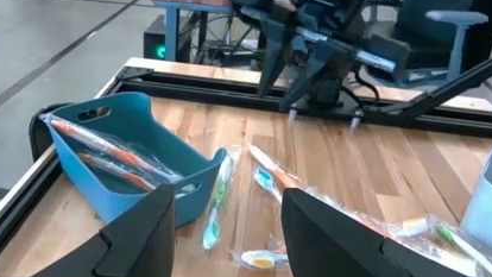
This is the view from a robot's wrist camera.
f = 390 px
- How far in front of the end effector tip, along its axis, is the teal bin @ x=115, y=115? A rough figure will do.
- ~411 mm
- side-to-side offset of the teal bin from fingertips
A rough figure will do.
- Left 121 mm
